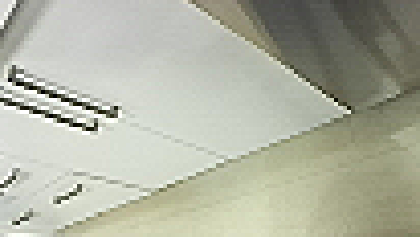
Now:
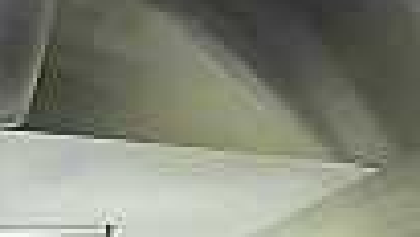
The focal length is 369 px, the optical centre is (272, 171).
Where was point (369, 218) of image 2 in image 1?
[330, 158]
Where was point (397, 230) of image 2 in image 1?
[351, 168]
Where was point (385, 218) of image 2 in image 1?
[344, 158]
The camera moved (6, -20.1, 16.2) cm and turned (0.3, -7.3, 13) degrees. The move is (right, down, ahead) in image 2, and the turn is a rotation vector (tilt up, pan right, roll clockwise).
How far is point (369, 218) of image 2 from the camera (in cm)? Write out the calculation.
In image 1: (330, 158)
Lens distortion: small
Without the rotation = (330, 158) rotated by (-0.3, 7.3, -13) degrees = (375, 141)
Disparity in y = 141 - 218 = -77 px
Pixels from centre = 141 - 171 = -30 px
Depth = (focal length * move down - pixels from centre * move ahead) / disparity = (369 * (-20.1) - (-30) * 16.2) / (-77) = (-7416.9 - (-486)) / (-77) = -6930.9 / (-77) = 90.0 cm
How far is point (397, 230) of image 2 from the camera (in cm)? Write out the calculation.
In image 1: (351, 168)
Lens distortion: small
Without the rotation = (351, 168) rotated by (-0.3, 7.3, -13) degrees = (399, 146)
Disparity in y = 146 - 230 = -84 px
Pixels from centre = 146 - 171 = -25 px
Depth = (focal length * move down - pixels from centre * move ahead) / disparity = (369 * (-20.1) - (-25) * 16.2) / (-84) = (-7416.9 - (-405)) / (-84) = -7011.9 / (-84) = 83.5 cm
